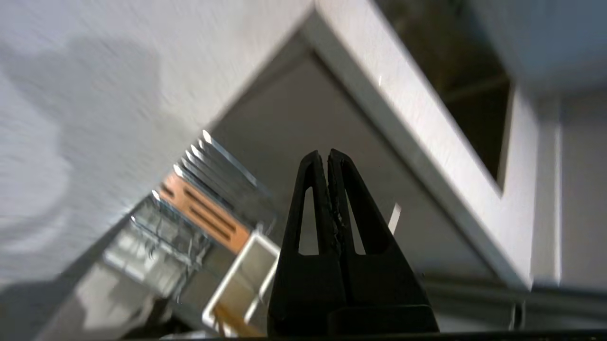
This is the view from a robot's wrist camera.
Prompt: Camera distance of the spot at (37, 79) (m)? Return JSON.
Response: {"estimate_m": 0.206}

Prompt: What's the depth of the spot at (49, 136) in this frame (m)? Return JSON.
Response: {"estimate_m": 0.203}

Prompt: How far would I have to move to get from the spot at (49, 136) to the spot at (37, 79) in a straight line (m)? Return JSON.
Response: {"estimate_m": 0.041}

